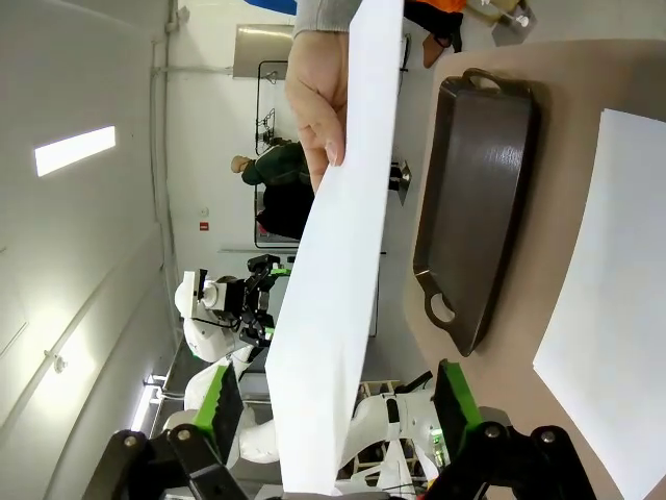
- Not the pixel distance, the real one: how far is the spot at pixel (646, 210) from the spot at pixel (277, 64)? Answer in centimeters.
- About 390.4 centimeters
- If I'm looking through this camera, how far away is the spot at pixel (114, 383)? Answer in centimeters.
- About 274.0 centimeters
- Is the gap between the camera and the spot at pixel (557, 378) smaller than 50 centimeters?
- Yes
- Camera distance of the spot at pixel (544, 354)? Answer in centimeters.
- About 37.0 centimeters
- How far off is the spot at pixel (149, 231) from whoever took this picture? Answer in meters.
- About 3.713 meters
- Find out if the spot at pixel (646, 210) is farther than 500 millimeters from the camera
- No
